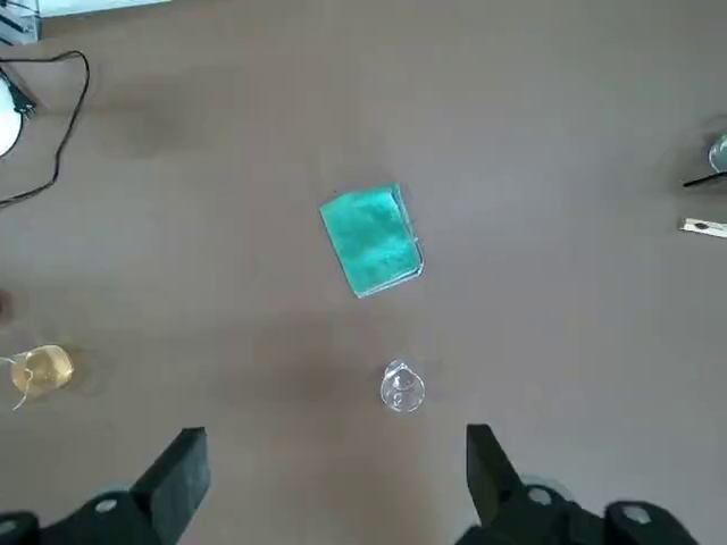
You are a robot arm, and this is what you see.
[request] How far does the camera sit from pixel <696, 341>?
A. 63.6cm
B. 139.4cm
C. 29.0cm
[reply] A.
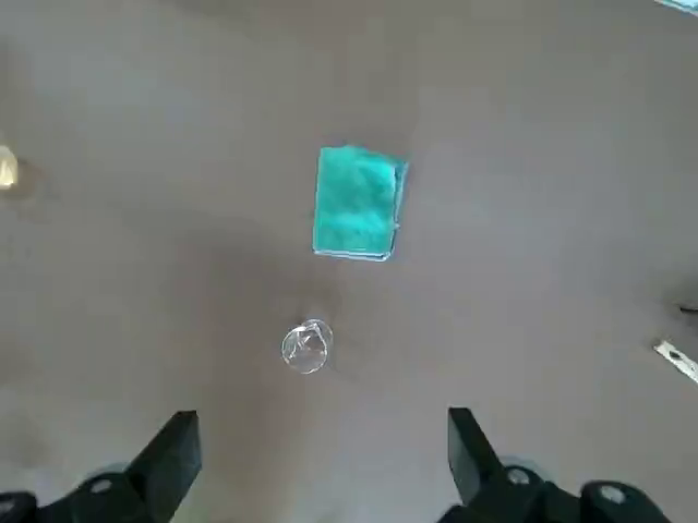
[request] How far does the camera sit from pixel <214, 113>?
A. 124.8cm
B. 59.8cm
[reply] B.
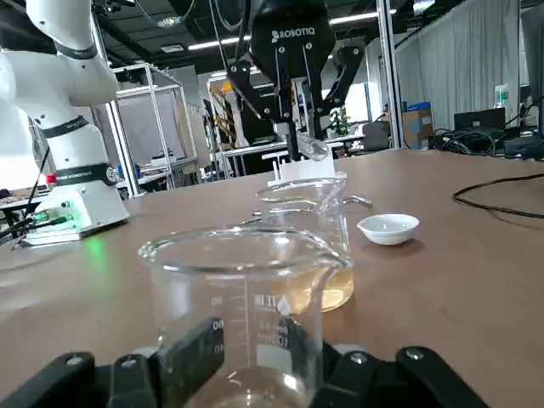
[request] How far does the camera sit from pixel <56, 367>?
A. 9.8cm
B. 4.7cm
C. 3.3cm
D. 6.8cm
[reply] A.
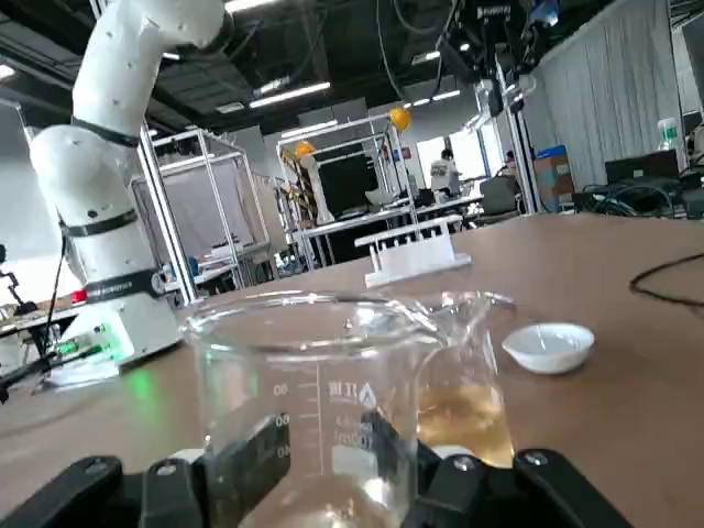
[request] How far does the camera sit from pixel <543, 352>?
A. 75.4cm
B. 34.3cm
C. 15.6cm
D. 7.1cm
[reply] B.
